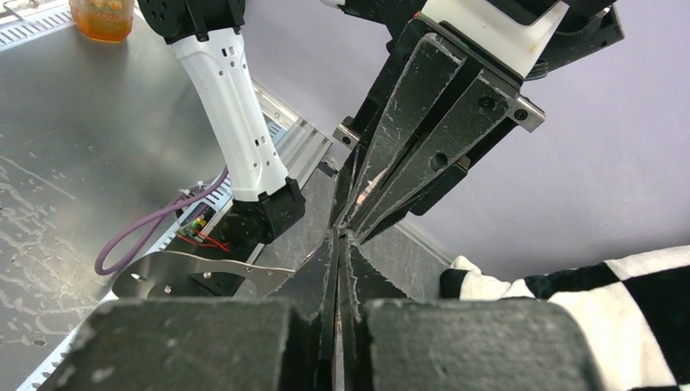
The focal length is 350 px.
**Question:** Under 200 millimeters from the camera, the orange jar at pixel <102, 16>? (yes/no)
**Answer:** no

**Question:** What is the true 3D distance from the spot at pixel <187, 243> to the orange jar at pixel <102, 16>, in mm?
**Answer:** About 381 millimeters, straight-line.

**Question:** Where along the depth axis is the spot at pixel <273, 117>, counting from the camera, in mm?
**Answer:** About 718 millimeters from the camera.

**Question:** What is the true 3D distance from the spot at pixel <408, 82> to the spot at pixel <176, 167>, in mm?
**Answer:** They're about 490 millimeters apart.

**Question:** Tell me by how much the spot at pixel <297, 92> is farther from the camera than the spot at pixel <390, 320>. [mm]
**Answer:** Looks like 687 millimeters.

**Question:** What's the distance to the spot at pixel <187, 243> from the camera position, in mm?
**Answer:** The depth is 499 millimeters.

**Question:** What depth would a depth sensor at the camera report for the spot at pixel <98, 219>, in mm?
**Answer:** 458 millimeters, roughly.

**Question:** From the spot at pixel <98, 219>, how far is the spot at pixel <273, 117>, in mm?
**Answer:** Best guess: 370 millimeters.

